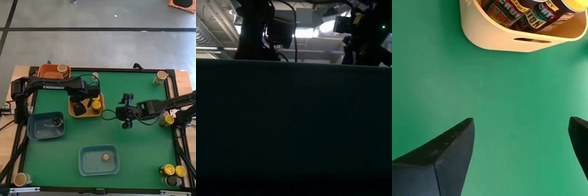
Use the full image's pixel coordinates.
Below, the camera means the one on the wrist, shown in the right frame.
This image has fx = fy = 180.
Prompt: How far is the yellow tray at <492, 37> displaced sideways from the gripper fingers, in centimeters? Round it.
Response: Left by 2 centimeters

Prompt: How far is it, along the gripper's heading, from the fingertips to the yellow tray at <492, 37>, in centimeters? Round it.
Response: 10 centimeters

